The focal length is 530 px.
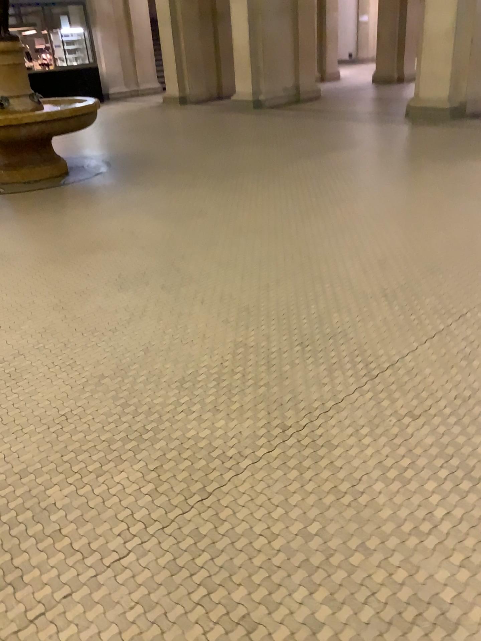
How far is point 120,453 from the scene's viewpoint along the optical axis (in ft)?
6.53

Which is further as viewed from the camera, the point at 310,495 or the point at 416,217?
the point at 416,217

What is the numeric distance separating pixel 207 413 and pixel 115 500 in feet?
1.74

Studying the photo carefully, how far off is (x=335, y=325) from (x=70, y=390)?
1.32 meters

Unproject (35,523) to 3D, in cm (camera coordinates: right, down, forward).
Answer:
(-66, 68, 172)

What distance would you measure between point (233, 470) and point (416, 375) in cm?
93

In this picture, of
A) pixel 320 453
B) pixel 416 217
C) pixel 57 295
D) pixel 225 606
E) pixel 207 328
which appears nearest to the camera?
pixel 225 606

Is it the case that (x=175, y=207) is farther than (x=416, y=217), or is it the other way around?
(x=175, y=207)

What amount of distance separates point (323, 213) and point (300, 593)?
3430mm

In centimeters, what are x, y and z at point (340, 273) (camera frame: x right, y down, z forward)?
(63, -25, 332)

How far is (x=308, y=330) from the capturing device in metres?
2.69

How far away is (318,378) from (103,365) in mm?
1022

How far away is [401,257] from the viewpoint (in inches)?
137

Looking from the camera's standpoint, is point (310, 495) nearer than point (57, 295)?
Yes

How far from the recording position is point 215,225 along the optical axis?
4340 millimetres

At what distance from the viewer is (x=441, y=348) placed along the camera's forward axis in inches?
97.0

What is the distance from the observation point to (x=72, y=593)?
4.89ft

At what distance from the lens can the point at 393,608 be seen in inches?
54.6

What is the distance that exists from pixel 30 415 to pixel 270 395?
101cm

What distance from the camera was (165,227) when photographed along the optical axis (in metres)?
4.38

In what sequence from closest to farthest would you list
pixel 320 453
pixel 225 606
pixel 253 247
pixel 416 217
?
pixel 225 606, pixel 320 453, pixel 253 247, pixel 416 217

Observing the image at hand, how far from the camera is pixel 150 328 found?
2.85 meters

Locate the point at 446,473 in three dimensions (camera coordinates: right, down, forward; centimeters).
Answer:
(69, 53, 178)
